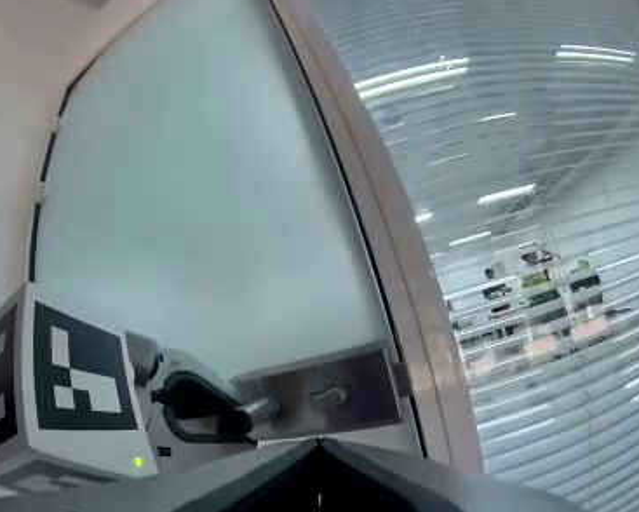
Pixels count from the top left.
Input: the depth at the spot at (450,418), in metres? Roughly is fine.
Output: About 0.20 metres from the camera.
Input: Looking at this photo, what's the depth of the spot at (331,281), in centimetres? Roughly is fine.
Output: Estimated at 30 centimetres.
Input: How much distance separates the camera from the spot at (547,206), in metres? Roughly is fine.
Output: Approximately 0.25 metres.
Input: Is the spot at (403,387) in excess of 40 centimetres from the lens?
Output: No
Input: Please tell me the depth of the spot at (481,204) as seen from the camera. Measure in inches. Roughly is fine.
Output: It's 11 inches away.
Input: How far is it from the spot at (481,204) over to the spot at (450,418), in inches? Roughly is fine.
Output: Just about 9 inches.
